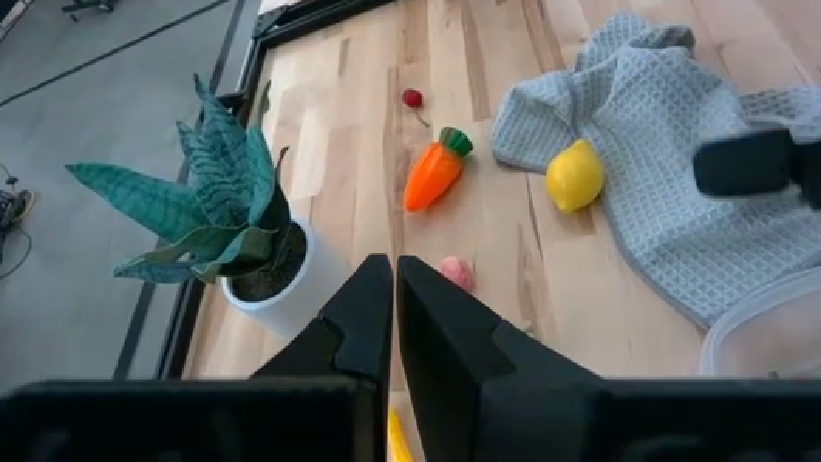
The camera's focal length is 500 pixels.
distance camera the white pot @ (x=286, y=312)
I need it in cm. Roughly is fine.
44 cm
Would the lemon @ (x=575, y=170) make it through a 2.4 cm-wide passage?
no
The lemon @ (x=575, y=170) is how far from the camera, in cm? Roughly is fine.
40 cm
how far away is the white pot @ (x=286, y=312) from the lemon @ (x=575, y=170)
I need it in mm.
270 mm
